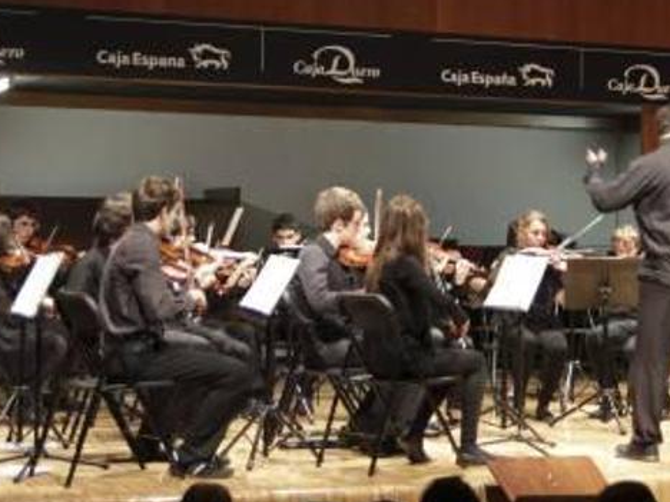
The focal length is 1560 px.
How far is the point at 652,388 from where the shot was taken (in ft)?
24.5

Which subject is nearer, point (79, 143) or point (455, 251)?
point (455, 251)

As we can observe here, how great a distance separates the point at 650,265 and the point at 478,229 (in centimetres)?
741

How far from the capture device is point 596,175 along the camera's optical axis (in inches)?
295

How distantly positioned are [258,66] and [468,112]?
2369mm

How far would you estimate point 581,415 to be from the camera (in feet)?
33.0

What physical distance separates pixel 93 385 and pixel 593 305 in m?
3.02

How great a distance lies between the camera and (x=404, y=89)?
12.4 meters

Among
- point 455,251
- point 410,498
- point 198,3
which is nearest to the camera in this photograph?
point 410,498

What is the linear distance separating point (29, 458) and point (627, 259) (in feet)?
11.3

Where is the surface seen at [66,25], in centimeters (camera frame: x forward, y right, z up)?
(1155, -195, 165)

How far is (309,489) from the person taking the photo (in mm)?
6902

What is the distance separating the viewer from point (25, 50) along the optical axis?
37.5ft

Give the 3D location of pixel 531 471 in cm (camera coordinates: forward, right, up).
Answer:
(628, 79, -89)

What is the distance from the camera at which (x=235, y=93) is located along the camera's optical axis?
41.1 ft

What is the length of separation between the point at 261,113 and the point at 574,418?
4298 millimetres

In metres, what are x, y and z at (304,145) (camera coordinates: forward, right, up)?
(14.51, -0.28, 0.98)

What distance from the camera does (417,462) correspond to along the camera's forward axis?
7.78 metres

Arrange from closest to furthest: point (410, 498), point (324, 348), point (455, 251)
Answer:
point (410, 498), point (324, 348), point (455, 251)

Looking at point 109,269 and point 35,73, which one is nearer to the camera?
point 109,269

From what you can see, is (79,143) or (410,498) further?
(79,143)

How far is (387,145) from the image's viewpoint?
1460 centimetres

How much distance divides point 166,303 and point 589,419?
361 centimetres
